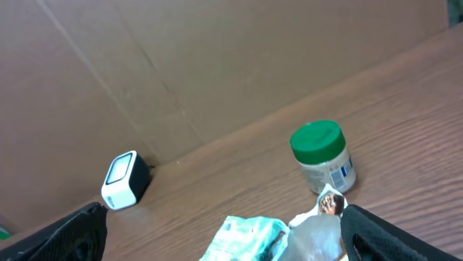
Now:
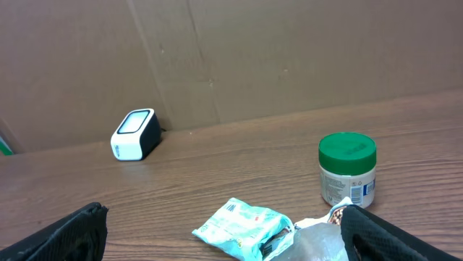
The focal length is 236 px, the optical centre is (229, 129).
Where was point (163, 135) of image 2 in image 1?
[153, 172]
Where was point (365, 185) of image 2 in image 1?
[342, 167]
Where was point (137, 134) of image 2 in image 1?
[125, 179]
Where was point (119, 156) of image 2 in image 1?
[114, 207]
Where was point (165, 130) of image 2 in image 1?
[153, 166]
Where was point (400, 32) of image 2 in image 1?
[339, 13]
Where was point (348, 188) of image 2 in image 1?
[327, 174]
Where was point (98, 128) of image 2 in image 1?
[88, 184]
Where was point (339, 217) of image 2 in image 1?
[326, 205]
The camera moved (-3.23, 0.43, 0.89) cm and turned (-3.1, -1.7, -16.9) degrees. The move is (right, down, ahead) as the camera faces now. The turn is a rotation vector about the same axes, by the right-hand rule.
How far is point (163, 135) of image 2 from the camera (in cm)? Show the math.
Same point in image 1: (153, 172)
Lens distortion: small
Without the rotation = (153, 172) rotated by (3.1, 1.7, 16.9) degrees = (154, 136)
Disparity in x = 154 − 163 = -9 px, too small to triangulate
Depth ≈ 67.5 cm
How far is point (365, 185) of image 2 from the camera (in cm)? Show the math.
Same point in image 1: (342, 167)
Lens distortion: small
Without the rotation = (342, 167) rotated by (3.1, 1.7, 16.9) degrees = (335, 187)
Disparity in x = 335 − 365 = -30 px
Pixels from centre = 335 − 229 = 106 px
Depth = (focal length × move right − pixels from centre × move ahead) ÷ disparity = (236 × (-3.23) − 106 × 0.89) ÷ (-30) = (-762.28 − 94.34) ÷ (-30) = -856.62 ÷ (-30) = 28.6 cm
